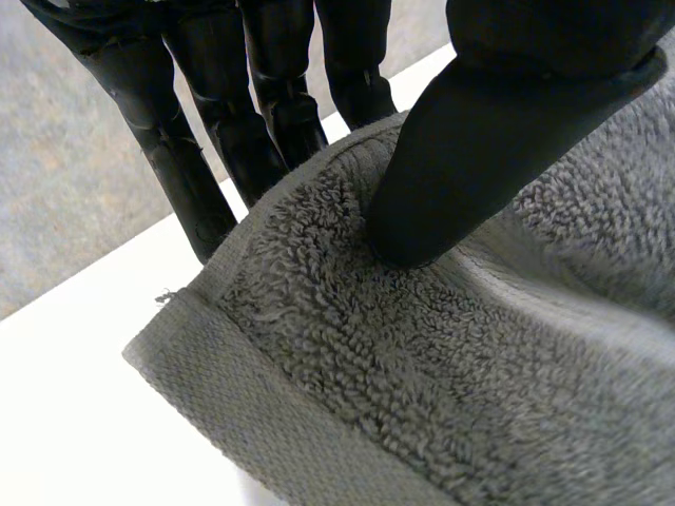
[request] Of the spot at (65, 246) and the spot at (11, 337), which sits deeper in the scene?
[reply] The spot at (65, 246)
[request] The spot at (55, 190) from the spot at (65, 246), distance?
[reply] 79 mm
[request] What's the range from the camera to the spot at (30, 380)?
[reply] 380 mm
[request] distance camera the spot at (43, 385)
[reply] 362 mm
